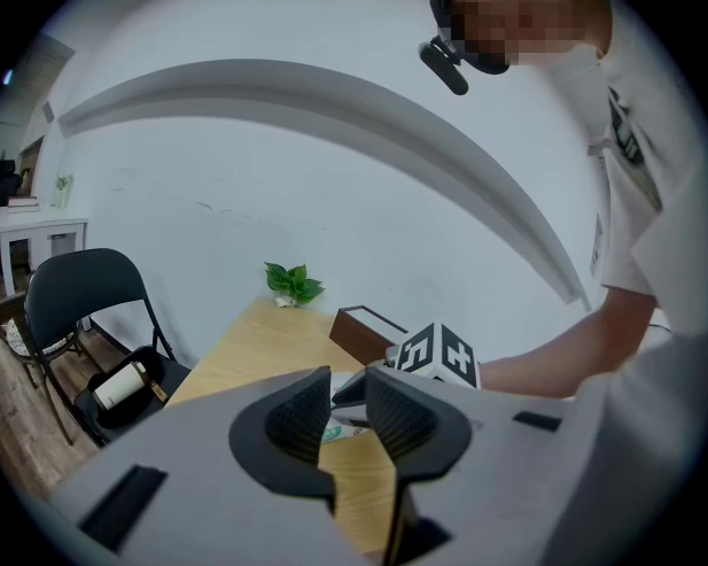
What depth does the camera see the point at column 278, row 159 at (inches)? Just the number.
19.5
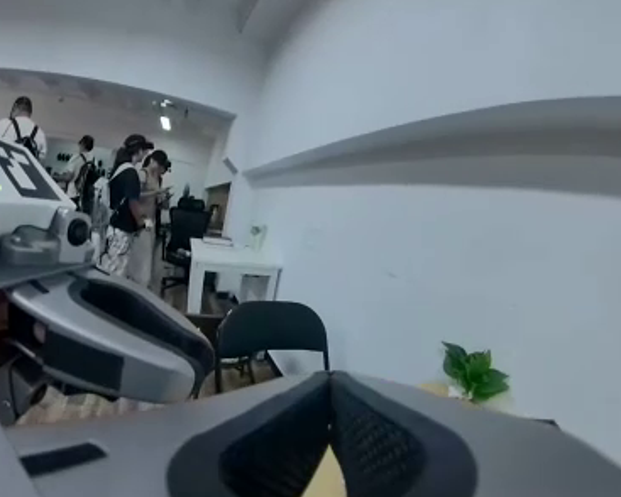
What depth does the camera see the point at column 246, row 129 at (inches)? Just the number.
115.2
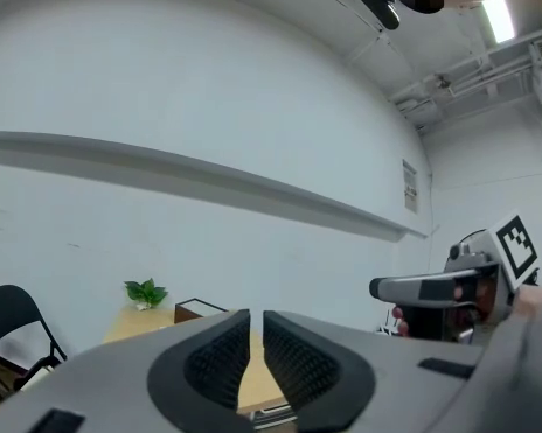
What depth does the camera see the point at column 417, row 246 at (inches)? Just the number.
81.4
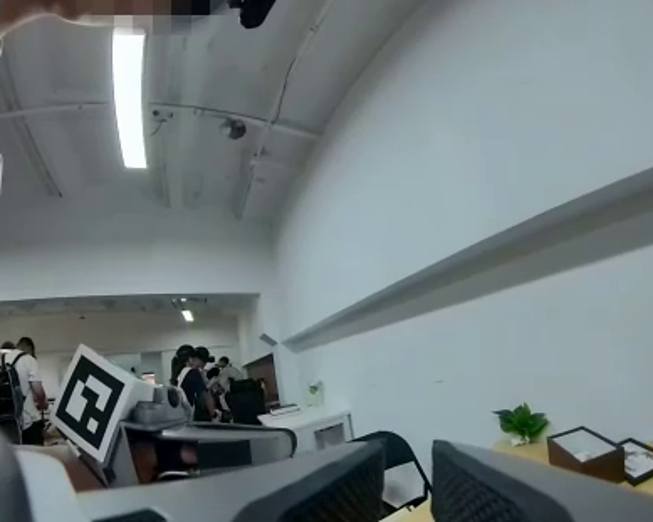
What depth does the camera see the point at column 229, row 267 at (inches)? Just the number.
135.9
